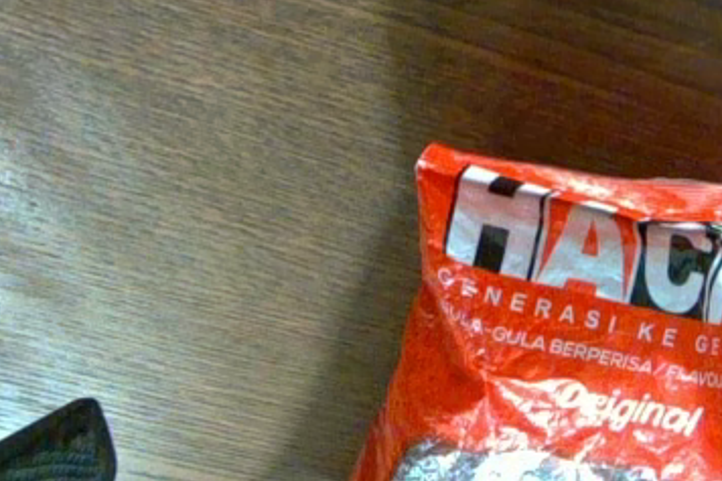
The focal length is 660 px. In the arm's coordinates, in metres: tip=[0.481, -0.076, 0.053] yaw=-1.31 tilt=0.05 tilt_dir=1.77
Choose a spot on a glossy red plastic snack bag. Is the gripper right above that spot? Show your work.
Glossy red plastic snack bag: at (633, 301)
Going straight down, the gripper lands at: (442, 314)
Error right in the picture ≈ 0.035 m
Error up in the picture ≈ 0.002 m
Picture right, in the arm's axes = (cos(yaw), sin(yaw)) = (cos(-1.31), sin(-1.31)) = (0.258, -0.966)
Picture up, in the arm's axes = (-sin(yaw), cos(yaw)) = (0.966, 0.258)
Move = error right × picture right + error up × picture up = 0.035 × (0.258, -0.966) + 0.002 × (0.966, 0.258) = (0.011, -0.033) m
New position = tip + move = (0.481, -0.076) + (0.011, -0.033) = (0.492, -0.109) m
Distance to move = √(0.011² + (-0.033)²) = 0.035 m
Lined up (within 0.02 m)? 0.035 ≥ 0.02, so no
